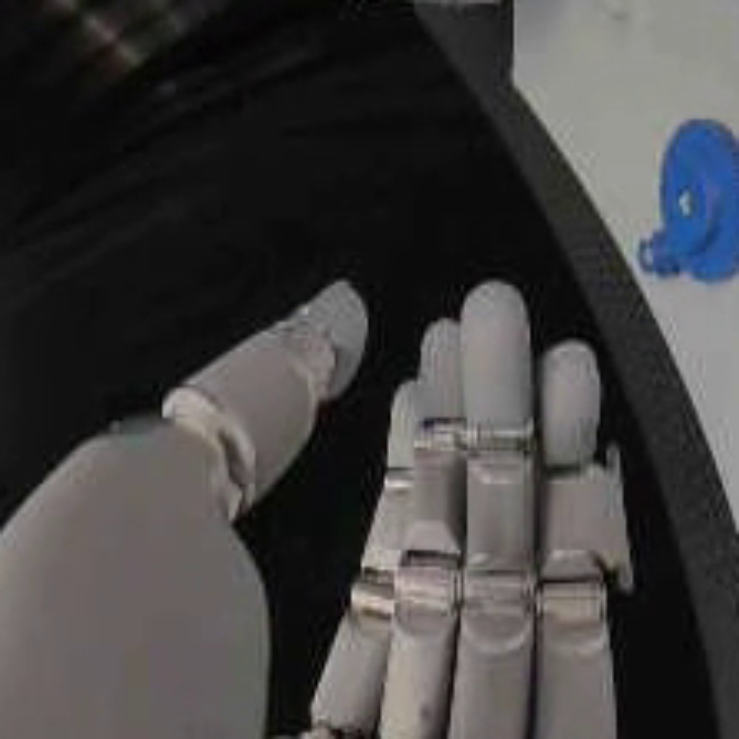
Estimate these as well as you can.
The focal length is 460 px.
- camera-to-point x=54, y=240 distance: 1.20 metres
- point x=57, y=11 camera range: 0.91 metres
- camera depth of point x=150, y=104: 1.24 metres
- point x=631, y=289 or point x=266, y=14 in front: Point x=631, y=289
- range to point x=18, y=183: 1.23 metres
